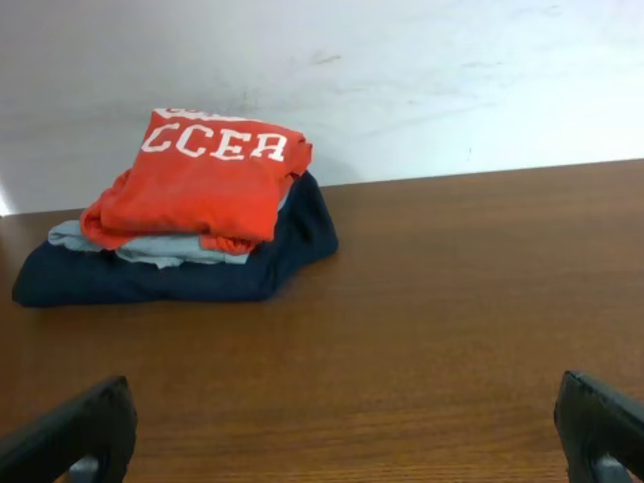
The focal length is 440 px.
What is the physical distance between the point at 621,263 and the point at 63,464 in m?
0.449

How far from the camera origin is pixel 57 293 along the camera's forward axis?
0.431 m

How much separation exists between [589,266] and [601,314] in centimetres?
6.9

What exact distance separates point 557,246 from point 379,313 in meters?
0.203

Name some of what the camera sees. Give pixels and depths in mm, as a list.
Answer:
- white wall (482, 81): 544 mm

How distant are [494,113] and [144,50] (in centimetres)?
45.9

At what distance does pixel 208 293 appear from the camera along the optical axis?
410mm

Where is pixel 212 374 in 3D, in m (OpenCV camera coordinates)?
(-0.084, 0.103, 0.341)

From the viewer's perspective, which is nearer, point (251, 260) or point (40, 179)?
point (251, 260)

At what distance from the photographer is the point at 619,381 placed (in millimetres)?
280

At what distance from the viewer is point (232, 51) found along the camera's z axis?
0.553 m

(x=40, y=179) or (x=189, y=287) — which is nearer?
(x=189, y=287)

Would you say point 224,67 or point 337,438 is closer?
point 337,438

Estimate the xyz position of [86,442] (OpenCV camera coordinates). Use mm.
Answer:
(-42, 36, 81)

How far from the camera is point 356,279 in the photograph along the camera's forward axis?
0.424 m

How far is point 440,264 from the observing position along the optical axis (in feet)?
1.396

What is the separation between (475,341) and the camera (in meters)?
0.332

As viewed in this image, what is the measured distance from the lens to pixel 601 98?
54.2 centimetres
